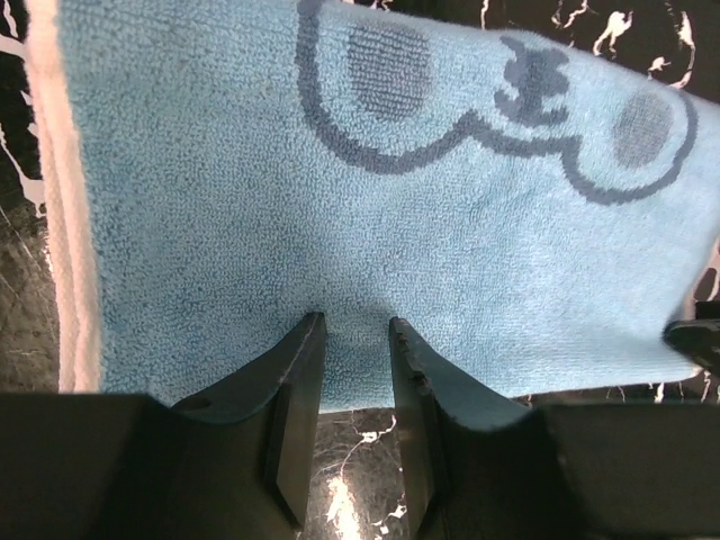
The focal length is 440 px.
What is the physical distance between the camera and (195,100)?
0.385ft

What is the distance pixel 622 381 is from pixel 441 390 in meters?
0.17

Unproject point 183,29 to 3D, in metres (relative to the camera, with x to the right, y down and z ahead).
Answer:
(-0.046, -0.063, 0.111)

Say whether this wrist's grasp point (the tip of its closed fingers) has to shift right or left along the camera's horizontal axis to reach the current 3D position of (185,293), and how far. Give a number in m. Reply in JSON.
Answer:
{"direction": "left", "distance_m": 0.051}

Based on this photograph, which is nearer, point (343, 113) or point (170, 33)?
point (170, 33)

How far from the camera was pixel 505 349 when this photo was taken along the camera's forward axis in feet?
0.58

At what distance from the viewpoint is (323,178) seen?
136 millimetres

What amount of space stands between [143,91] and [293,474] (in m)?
0.10

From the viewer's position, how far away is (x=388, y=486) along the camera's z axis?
0.19 m

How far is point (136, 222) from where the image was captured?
120mm

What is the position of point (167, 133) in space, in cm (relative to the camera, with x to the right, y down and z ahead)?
(-5.2, -3.8, 11.7)

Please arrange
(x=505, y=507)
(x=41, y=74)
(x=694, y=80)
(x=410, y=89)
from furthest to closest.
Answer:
(x=694, y=80)
(x=410, y=89)
(x=41, y=74)
(x=505, y=507)

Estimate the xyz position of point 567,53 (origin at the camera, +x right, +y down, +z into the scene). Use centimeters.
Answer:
(7.3, -7.9, 15.4)

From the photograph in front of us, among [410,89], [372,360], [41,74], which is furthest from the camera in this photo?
[372,360]

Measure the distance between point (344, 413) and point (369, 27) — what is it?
0.13 metres

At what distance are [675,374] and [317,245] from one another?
19.1cm

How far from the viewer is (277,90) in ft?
0.40

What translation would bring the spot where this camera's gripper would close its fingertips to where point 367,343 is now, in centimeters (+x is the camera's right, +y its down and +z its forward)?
(0.4, 0.5, 0.6)

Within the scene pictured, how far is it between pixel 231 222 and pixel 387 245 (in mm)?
52

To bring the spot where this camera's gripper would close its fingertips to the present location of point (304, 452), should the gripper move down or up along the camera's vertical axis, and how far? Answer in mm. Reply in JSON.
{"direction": "down", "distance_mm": 22}

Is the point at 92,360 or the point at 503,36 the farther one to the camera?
the point at 503,36

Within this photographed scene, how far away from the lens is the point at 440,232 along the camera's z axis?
0.514 feet

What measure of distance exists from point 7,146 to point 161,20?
2.11 inches

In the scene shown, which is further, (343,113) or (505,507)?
(343,113)

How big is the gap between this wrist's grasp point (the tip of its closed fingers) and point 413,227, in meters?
0.04

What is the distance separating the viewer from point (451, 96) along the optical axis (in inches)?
5.56

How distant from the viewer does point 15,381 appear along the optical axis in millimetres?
128
